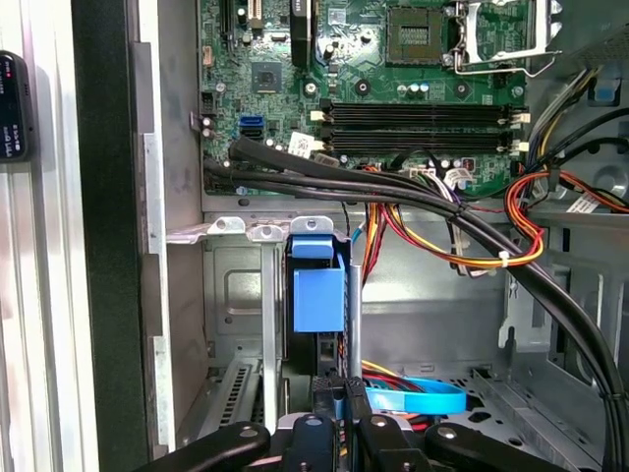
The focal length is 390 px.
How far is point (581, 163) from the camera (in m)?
0.311
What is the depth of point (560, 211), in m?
0.251
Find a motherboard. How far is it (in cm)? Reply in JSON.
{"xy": [348, 81], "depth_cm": 28.8}
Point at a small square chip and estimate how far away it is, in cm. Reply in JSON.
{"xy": [414, 29], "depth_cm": 28.6}
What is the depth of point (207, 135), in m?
0.281
